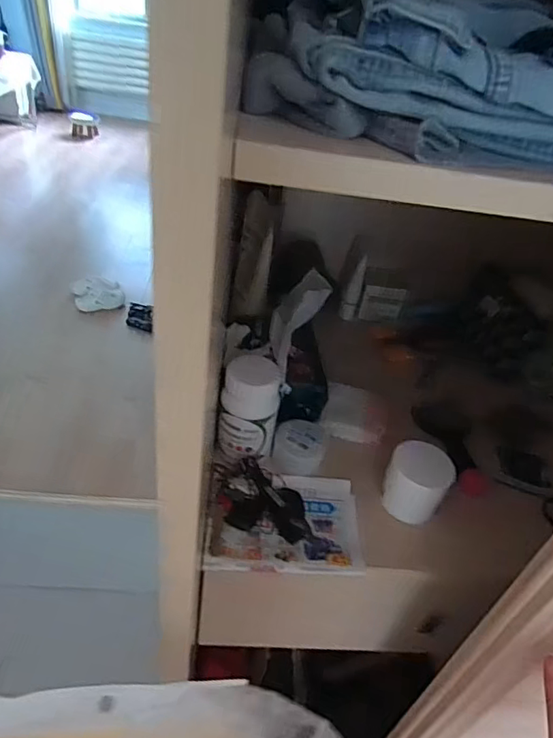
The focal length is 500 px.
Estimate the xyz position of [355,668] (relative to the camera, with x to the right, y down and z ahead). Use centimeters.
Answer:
(16.7, 63.4, 105.2)

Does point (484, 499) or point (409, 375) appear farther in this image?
point (409, 375)

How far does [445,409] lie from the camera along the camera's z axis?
0.632 metres

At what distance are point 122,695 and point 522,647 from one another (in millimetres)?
262

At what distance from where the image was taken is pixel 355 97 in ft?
0.798

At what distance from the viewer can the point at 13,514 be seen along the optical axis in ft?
4.797

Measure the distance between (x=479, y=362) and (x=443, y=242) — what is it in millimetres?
324

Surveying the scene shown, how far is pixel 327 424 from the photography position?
569 mm

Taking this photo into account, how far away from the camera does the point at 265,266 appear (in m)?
0.607

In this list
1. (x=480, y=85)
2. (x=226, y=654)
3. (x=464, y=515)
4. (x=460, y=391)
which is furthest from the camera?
(x=226, y=654)

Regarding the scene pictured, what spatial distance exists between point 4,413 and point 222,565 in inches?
77.12

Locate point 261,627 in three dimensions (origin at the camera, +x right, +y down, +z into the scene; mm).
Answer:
(-17, 288, 554)

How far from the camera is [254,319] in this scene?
63.5 centimetres

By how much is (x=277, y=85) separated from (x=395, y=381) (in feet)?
1.550

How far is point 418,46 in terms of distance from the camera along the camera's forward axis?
0.235 m

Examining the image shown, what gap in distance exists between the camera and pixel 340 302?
77.2 cm

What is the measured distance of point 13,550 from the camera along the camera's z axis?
4.757 feet

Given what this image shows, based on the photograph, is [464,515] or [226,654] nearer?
[464,515]

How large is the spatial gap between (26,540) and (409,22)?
162.3 centimetres

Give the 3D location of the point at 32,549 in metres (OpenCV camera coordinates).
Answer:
(-0.723, 0.535, 1.475)

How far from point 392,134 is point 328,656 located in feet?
3.676

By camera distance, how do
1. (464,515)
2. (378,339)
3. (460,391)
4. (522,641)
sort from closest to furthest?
(522,641), (464,515), (460,391), (378,339)

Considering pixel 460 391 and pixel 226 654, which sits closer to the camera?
pixel 460 391
